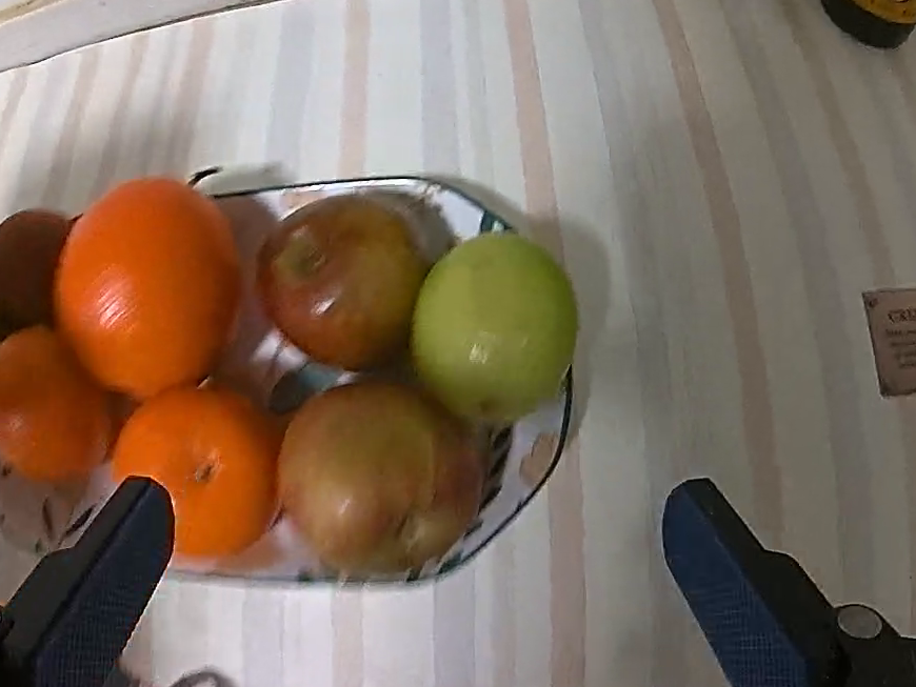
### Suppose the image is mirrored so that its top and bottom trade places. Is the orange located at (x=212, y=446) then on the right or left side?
Left

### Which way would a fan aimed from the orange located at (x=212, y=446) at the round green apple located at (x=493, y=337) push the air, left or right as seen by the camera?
Right

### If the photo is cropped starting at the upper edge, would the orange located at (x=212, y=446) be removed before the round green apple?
No

